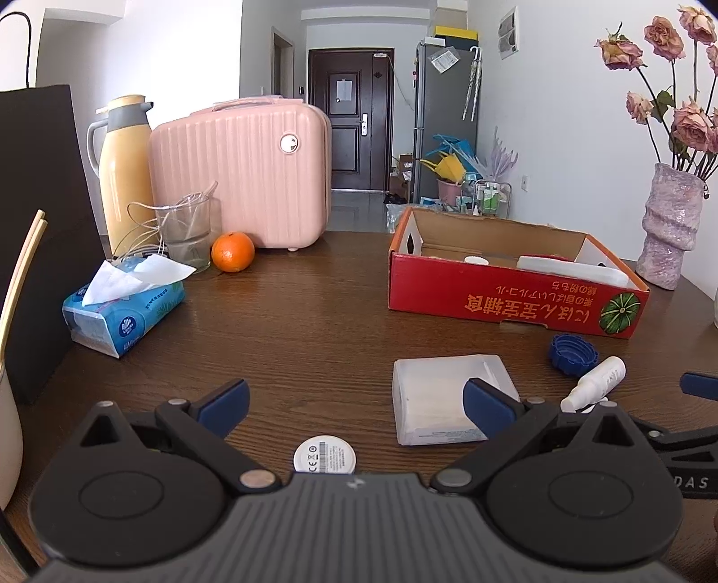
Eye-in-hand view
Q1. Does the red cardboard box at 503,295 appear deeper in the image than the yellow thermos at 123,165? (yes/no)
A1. No

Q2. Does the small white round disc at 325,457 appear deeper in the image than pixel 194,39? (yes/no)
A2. No

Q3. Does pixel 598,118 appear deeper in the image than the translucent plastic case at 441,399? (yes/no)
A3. Yes

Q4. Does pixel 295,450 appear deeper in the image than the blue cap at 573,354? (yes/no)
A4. No

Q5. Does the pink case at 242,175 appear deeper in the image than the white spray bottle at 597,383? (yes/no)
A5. Yes

